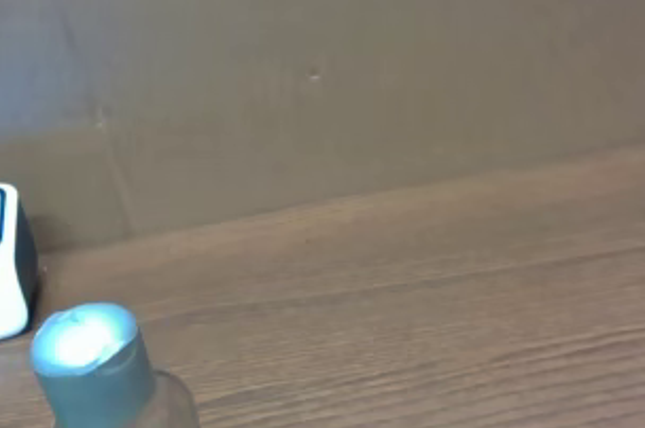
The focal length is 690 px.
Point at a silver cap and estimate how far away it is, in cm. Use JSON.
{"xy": [90, 352], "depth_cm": 18.4}
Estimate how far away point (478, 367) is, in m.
0.384
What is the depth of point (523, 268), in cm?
46.3
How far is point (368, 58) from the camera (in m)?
0.576
